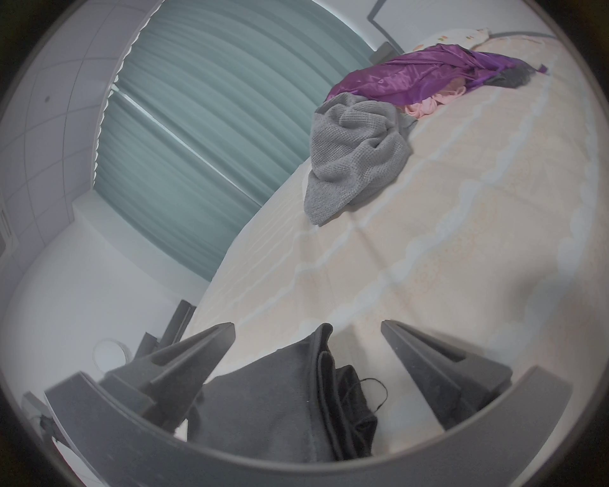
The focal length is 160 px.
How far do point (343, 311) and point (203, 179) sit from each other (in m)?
1.784

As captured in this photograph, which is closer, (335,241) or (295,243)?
(335,241)

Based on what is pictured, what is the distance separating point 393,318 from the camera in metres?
0.086

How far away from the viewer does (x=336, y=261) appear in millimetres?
161

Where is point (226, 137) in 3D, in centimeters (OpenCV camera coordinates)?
(-66.6, -91.4, 118.3)

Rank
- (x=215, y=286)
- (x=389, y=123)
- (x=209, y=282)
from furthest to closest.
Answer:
(x=209, y=282)
(x=215, y=286)
(x=389, y=123)

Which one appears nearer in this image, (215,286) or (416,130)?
(416,130)

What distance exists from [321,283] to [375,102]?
24.4cm

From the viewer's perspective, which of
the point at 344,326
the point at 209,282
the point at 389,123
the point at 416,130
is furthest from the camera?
the point at 209,282

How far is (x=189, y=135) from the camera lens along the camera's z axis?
3.718 feet

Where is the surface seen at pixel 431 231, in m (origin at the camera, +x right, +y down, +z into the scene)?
(0.089, -0.009, 0.097)

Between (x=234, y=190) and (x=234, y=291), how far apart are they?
1.354 metres

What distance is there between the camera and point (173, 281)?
1.915m

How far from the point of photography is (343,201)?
0.600 ft

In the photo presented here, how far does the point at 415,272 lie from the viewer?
92 mm

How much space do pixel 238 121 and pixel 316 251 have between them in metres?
1.477

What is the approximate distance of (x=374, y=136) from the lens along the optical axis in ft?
0.530

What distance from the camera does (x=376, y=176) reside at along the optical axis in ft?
0.513

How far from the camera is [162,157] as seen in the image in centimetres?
122.3

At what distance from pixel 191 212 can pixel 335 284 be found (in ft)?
6.605

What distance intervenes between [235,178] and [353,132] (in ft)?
4.931

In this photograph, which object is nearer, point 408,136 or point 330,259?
point 330,259

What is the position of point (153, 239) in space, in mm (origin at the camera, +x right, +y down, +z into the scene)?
(-2185, -59, 1854)
